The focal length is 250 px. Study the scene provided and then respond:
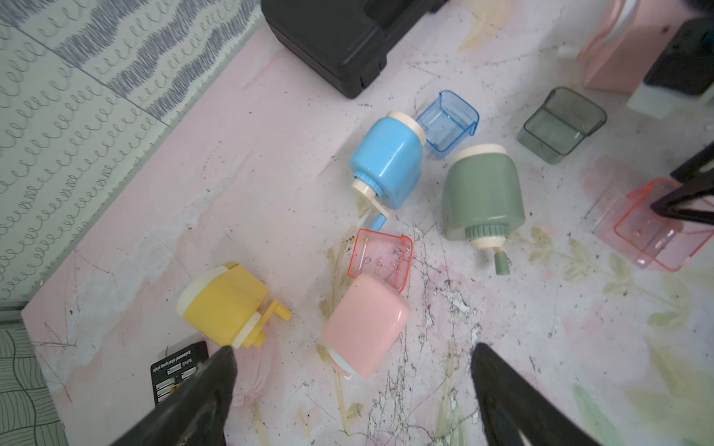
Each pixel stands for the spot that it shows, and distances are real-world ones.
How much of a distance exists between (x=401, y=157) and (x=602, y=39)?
0.22 m

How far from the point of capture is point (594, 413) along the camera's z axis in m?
0.23

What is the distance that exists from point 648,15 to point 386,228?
0.28 metres

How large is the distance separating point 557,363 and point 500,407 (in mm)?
219

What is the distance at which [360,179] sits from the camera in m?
0.24

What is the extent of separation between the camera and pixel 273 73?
393 millimetres

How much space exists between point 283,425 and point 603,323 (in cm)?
33.1

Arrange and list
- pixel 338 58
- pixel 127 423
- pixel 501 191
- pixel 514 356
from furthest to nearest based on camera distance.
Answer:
pixel 127 423 → pixel 338 58 → pixel 514 356 → pixel 501 191

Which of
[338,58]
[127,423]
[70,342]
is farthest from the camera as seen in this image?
[70,342]

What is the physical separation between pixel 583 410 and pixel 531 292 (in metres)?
0.10

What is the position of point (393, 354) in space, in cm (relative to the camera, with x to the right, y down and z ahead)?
(3.8, 13.0, 27.2)

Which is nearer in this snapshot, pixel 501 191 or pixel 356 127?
pixel 501 191

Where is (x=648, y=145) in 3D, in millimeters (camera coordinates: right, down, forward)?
(294, -73, 257)

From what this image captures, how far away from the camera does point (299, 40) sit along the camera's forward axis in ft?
1.05

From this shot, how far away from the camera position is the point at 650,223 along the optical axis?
0.799 feet

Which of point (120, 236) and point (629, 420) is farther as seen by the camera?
point (120, 236)

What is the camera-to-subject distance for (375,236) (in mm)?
301

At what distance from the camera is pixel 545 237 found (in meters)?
0.26

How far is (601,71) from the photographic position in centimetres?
25.6

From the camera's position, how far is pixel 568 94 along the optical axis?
26.2 cm

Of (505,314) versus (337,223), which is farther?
(337,223)

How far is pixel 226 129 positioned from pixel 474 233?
38.0cm

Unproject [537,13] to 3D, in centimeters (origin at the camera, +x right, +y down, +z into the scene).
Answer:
(22.6, -24.6, 31.3)
